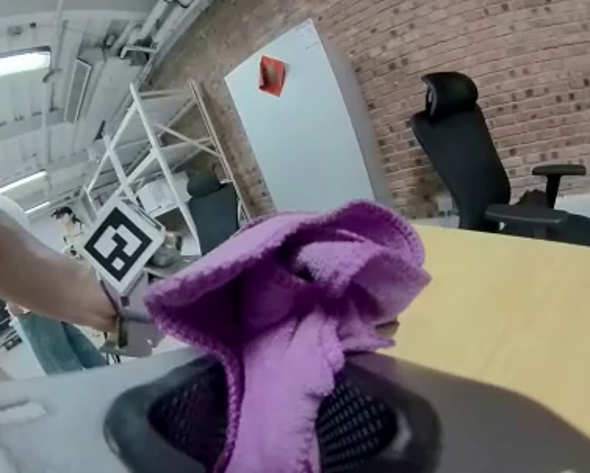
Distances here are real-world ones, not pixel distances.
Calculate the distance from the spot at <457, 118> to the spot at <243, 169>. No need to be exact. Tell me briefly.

I'd say 1.7 meters.

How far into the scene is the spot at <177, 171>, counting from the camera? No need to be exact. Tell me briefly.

Estimated at 2.5 meters.

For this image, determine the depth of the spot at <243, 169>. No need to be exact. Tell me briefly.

The camera is 2.0 meters from the spot at <243, 169>.

